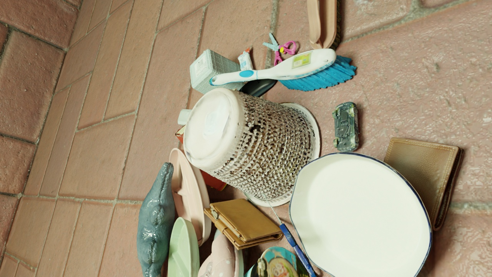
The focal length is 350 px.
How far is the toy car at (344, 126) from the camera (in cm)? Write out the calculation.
Endpoints: (345, 102), (346, 151)
True span ≈ 8.6 cm
Span in the image = √((346 − 345)² + (151 − 102)²) = 49 px
Depth = focal length × true span / span in the image = 350 × 8.6 / 49 = 61.4 cm
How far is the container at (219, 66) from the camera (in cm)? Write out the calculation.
Endpoints: (189, 70), (240, 70)
True span ≈ 12.7 cm
Span in the image = 240 − 189 = 51 px
Depth = focal length × true span / span in the image = 350 × 12.7 / 51 = 87.2 cm
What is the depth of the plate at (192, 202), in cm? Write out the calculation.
Endpoints: (179, 149), (199, 245)
True span ≈ 22.6 cm
Span in the image = √((199 − 179)² + (245 − 149)²) = 98 px
Depth = focal length × true span / span in the image = 350 × 22.6 / 98 = 80.7 cm
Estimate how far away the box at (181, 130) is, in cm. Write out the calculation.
Endpoints: (174, 134), (245, 84)
True span ≈ 19.7 cm
Span in the image = √((245 − 174)² + (134 − 84)²) = 87 px
Depth = focal length × true span / span in the image = 350 × 19.7 / 87 = 79.3 cm
